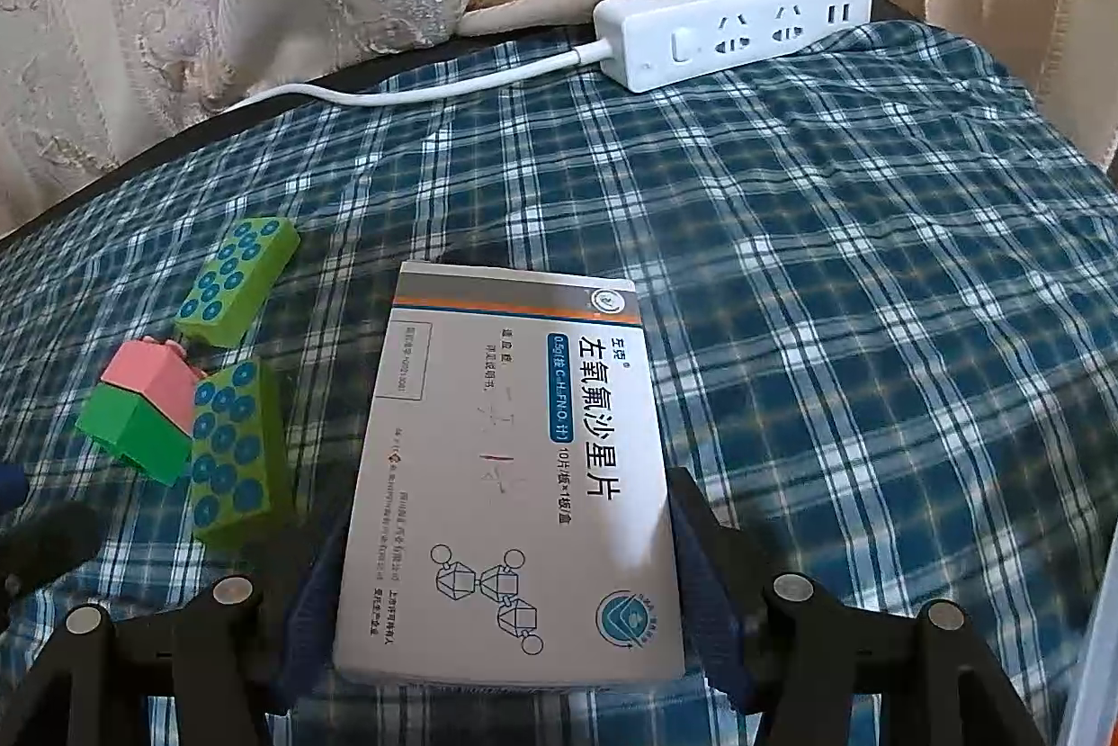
Query: Which side edge of the frame is the plaid cloth at pixel (916,328) farthest from: left or right?
(a) right (b) left
Result: (b) left
Query: If this photo were printed on thin paper and viewed from the front, which side would the plaid cloth at pixel (916,328) be on, left or right?
(a) left (b) right
Result: (b) right
